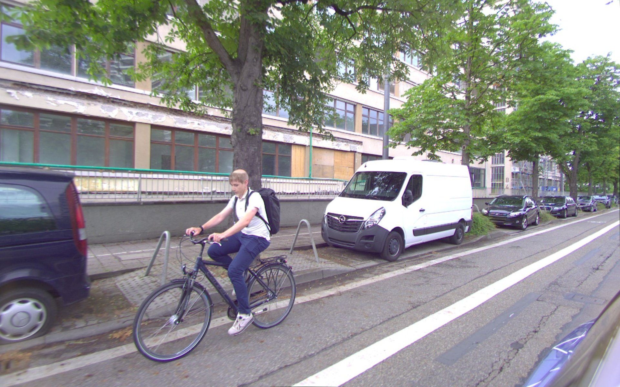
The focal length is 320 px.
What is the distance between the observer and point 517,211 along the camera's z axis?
46.3 ft

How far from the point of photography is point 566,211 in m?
20.3

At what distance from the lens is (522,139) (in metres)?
16.7

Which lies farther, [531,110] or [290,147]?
[290,147]

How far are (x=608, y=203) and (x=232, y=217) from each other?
4462 centimetres

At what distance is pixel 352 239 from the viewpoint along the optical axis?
7.37 metres

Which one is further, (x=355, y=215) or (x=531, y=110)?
(x=531, y=110)

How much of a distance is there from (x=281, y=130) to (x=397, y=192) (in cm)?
1606

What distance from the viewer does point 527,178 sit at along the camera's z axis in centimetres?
4968

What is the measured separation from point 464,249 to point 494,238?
3313 millimetres

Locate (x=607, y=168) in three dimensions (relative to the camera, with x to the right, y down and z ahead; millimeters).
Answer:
(36204, -2513, 38410)

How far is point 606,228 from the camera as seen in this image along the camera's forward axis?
13.9 meters

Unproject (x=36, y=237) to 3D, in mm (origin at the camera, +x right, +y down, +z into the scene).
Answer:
(-2889, 489, 3431)

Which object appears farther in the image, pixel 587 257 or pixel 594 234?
pixel 594 234

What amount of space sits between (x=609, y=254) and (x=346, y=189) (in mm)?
6547

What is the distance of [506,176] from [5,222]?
2062 inches

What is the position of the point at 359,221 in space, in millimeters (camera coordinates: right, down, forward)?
(1240, 691, 7356)

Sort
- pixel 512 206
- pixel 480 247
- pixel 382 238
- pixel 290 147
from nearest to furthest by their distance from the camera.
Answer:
pixel 382 238 → pixel 480 247 → pixel 512 206 → pixel 290 147

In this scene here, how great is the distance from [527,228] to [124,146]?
23.5 m

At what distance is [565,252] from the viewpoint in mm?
8174

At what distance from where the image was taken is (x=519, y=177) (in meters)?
46.5

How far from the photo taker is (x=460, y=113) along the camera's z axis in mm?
11575

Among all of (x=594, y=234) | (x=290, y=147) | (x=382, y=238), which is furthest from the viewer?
(x=290, y=147)
